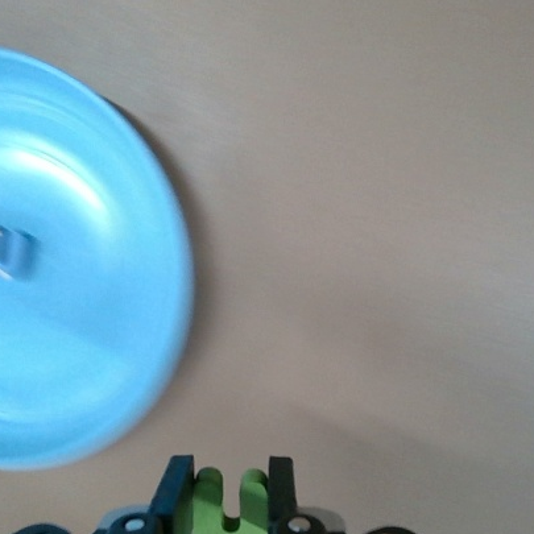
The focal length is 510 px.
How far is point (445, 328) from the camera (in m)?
0.252
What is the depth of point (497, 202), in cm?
23.8
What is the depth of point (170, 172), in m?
0.247
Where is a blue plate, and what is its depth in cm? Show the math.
Location: (15, 267)
Opposite edges: (13, 52), (13, 467)
Size in pixels = 467 - 52 = 415 px
Real size ≈ 19.7 cm
Depth = focal length * real size / size in pixels = 510 * 19.7 / 415 = 24.2 cm
